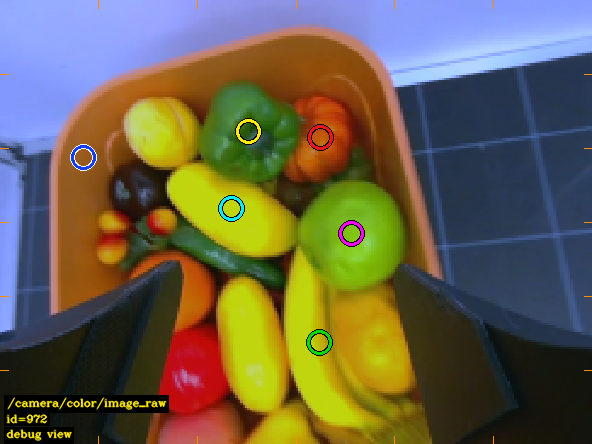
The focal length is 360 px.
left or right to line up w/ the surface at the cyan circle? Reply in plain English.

In the photo, the surface at the cyan circle is found to the left of the gripper.

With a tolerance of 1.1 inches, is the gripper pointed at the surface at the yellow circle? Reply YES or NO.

NO

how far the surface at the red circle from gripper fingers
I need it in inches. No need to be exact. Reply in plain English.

The gap between the jaw tips and the surface at the red circle is about 7 inches.

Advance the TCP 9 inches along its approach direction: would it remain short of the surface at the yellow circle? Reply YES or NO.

NO

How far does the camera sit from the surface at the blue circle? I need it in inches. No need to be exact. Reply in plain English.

The surface at the blue circle lies at roughly 12 inches from the camera.

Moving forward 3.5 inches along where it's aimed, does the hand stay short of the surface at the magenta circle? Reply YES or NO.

NO

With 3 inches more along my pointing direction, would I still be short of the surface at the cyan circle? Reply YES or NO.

YES

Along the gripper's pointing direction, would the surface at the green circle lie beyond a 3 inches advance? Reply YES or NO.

NO

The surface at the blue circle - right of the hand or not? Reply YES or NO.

NO

